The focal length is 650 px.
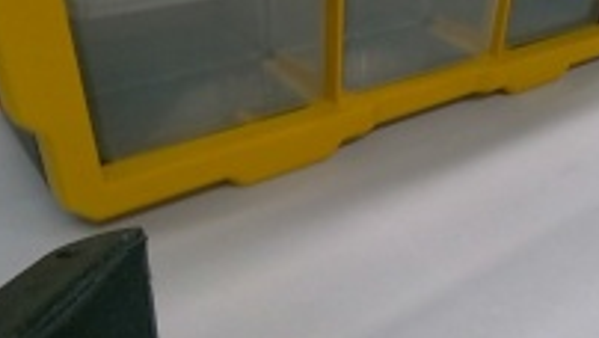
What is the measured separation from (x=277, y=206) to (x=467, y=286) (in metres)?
0.10

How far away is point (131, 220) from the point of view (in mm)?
290

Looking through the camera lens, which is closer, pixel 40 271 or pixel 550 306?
pixel 40 271

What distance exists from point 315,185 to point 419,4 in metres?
0.11

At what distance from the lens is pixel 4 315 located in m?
0.07

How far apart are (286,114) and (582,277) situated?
158 mm

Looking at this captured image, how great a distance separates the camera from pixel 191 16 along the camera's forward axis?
0.900ft

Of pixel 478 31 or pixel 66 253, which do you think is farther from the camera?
pixel 478 31

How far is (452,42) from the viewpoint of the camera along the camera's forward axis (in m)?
0.37

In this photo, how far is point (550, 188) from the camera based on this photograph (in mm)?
312

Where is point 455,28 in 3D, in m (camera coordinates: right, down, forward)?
(0.090, -0.080, 0.364)

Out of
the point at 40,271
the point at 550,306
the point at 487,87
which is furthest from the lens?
the point at 487,87

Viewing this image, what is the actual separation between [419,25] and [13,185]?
0.21 m

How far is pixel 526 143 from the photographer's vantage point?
348mm

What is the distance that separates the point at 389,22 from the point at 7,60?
0.18 m

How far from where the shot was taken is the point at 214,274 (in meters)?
0.26

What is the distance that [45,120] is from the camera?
0.810 feet

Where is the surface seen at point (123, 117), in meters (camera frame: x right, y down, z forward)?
(-0.070, -0.021, 0.279)

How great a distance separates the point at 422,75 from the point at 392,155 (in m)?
0.06

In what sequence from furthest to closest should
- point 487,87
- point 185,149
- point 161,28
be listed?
1. point 487,87
2. point 185,149
3. point 161,28

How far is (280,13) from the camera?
295 millimetres

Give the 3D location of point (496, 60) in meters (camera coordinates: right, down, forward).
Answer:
(0.121, -0.066, 0.384)

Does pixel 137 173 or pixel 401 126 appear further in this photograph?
pixel 401 126
